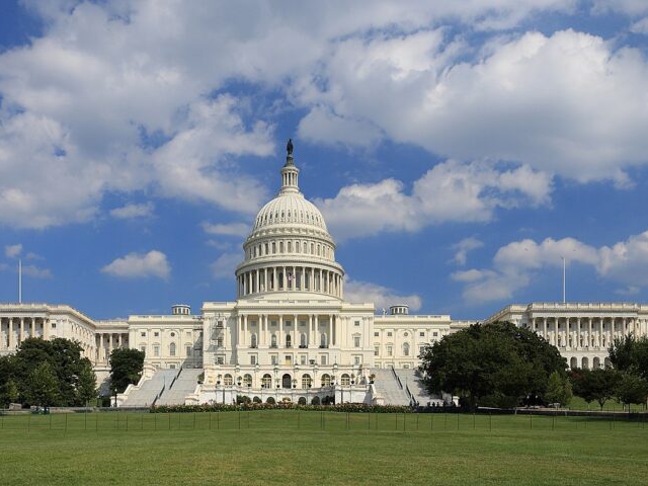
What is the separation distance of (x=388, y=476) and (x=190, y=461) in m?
8.64

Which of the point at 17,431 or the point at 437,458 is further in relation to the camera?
the point at 17,431

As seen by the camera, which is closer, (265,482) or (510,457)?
(265,482)

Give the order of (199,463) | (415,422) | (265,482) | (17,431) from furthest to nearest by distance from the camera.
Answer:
(415,422)
(17,431)
(199,463)
(265,482)

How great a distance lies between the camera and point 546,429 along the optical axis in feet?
192

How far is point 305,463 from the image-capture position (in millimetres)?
33933

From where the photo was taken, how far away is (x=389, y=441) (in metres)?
45.5

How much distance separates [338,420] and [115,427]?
757 inches

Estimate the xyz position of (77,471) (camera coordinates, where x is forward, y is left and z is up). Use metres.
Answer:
(31.08, 8.90, -8.25)

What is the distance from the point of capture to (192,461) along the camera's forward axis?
34453 millimetres

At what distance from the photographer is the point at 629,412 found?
76479mm

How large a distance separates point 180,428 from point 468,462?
1158 inches

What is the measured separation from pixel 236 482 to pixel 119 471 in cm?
526

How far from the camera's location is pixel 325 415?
262ft

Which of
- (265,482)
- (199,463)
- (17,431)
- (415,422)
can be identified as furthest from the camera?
(415,422)

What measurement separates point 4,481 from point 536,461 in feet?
67.9

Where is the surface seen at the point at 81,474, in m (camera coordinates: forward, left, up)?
(30.25, 8.52, -8.13)

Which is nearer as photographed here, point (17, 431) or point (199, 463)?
point (199, 463)

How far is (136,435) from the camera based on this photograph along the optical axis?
169ft

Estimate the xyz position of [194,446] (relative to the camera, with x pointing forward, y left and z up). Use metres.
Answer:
(41.95, 6.26, -9.85)

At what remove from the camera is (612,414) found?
77057 mm

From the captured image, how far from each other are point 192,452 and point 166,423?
29.6 metres

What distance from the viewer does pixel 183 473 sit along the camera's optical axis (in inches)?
1201
